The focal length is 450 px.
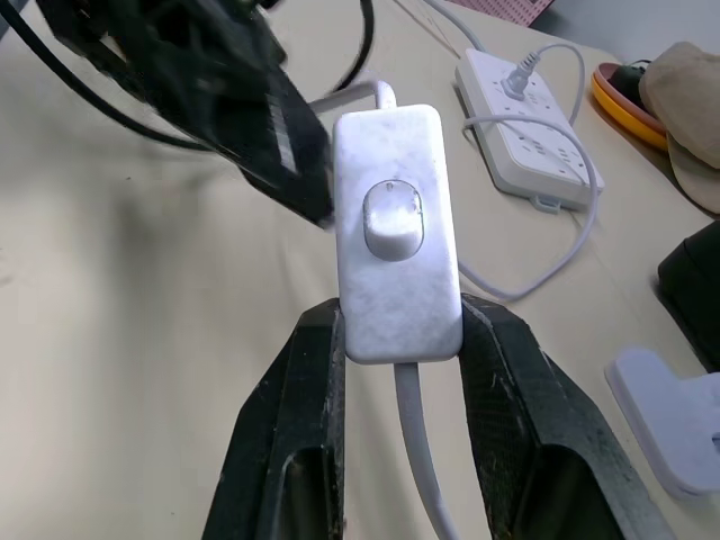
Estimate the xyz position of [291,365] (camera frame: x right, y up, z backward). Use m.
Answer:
(-0.010, -0.015, -0.072)

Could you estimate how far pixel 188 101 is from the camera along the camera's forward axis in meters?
0.110

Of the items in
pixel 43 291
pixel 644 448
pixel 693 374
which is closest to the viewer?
pixel 43 291

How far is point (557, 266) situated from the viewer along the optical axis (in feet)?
0.943

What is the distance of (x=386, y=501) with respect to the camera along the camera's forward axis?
16.2cm

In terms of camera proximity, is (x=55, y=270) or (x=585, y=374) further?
(x=585, y=374)

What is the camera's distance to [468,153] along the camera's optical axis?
0.346 meters

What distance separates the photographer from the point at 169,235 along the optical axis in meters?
0.205

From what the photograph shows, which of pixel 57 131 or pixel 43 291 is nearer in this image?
pixel 43 291

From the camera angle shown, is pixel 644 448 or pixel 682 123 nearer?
pixel 644 448

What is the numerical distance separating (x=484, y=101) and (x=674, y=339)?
22.1 cm

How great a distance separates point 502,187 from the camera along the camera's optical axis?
324 mm

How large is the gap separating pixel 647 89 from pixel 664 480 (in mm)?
446

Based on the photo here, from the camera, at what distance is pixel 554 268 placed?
0.936ft

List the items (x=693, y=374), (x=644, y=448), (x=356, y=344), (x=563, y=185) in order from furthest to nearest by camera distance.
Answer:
(x=563, y=185), (x=693, y=374), (x=644, y=448), (x=356, y=344)

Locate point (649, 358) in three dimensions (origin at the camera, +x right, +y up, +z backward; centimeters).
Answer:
(16.2, -4.9, -24.1)

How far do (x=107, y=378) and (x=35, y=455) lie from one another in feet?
0.100

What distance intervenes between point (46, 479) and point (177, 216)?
0.121 meters

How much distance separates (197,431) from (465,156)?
0.897ft

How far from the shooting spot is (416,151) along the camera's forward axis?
99 mm

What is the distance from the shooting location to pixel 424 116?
0.102 m

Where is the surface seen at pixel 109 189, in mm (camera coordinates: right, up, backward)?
(-117, 38, -210)

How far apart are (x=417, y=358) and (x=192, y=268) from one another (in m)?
0.141
